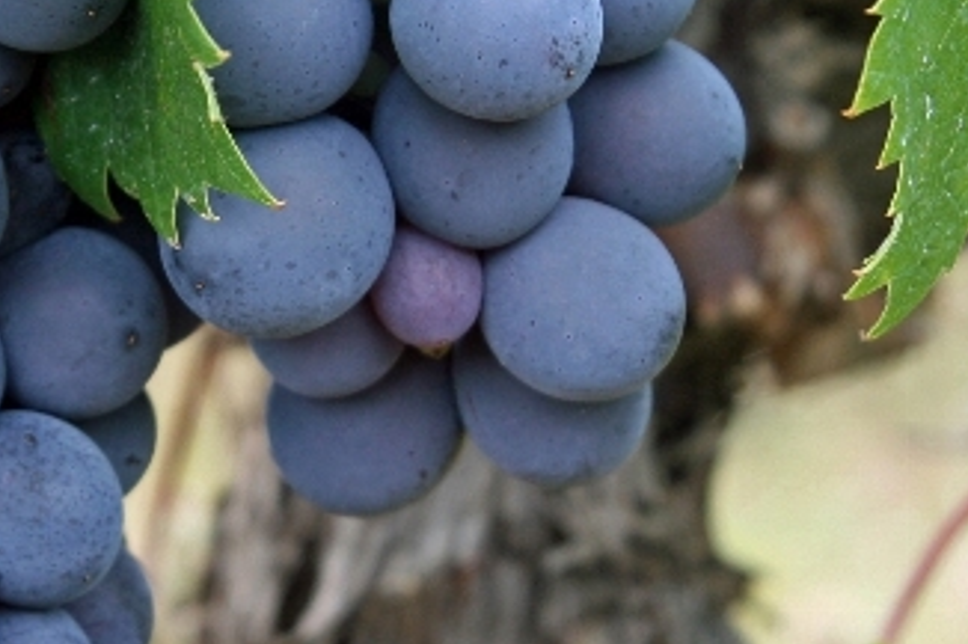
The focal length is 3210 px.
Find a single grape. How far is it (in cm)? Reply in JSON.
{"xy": [292, 235], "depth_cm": 24.4}
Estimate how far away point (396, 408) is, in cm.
26.7
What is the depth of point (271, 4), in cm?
24.1
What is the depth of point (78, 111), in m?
0.250
